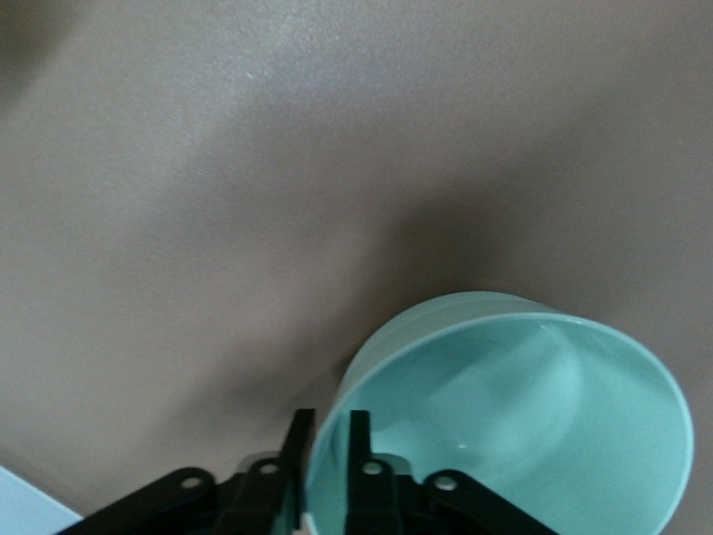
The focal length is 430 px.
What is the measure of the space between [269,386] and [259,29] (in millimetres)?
125

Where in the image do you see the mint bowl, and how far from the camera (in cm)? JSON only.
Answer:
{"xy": [523, 414], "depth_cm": 16.8}

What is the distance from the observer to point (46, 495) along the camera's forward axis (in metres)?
0.182

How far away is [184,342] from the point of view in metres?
0.162

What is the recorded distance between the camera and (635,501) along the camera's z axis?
0.456 ft

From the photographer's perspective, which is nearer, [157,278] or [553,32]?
[553,32]

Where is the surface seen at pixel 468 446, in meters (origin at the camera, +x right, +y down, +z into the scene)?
(0.044, 0.070, 0.173)

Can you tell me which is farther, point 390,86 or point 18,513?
point 18,513

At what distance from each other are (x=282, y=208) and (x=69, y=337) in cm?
9.4

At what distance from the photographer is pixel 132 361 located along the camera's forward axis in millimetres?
164

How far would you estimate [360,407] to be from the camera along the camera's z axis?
0.551 ft

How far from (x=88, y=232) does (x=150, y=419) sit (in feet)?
0.260

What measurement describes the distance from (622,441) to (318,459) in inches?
4.06

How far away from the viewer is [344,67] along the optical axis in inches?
5.10

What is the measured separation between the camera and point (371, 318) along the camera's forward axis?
0.529ft

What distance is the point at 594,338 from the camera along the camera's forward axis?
14.3cm

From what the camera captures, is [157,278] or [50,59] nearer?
[50,59]

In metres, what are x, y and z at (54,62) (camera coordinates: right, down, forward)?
(-0.090, -0.061, 0.126)
